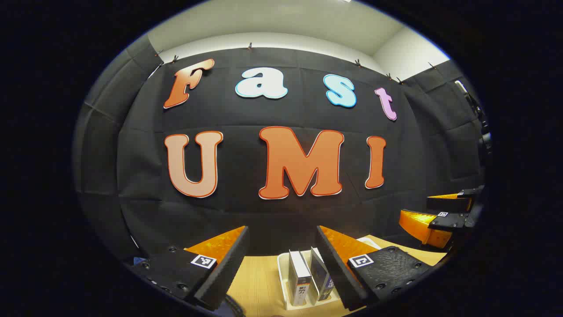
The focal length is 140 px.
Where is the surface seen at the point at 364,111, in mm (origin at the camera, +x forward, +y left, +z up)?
(583, -427, 290)

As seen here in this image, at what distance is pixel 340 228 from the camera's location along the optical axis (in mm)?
559

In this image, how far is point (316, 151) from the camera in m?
0.542

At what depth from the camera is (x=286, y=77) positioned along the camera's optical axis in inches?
21.85

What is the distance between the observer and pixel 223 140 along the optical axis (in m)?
0.520

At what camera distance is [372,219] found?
0.568 metres

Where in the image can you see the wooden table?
(257,281)

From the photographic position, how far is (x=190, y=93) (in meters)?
0.507

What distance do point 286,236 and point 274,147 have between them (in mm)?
447

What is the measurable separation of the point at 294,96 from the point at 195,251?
0.639 metres

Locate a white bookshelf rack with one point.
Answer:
[286,290]

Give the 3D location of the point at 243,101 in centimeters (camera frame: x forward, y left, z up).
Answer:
(53.2, 15.8, 29.0)

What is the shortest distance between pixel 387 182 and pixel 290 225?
561 mm

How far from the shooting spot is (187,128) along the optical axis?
1.657 feet

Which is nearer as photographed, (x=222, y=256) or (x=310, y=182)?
(x=222, y=256)

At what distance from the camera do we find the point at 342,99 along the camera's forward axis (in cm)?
57.4

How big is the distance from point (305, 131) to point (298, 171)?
186 millimetres

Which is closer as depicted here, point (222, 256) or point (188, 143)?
point (222, 256)
